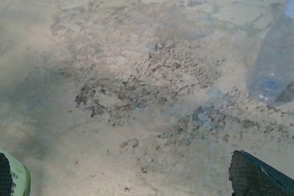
**Shift the hand to face the blue-tinted bottle at <287, 37>: how much over and up or down?**
Right by 14.5 centimeters, up by 0.6 centimeters

**how far forward must the claw go to be level with the blue-tinted bottle at <287, 37>**
~14.2 centimeters

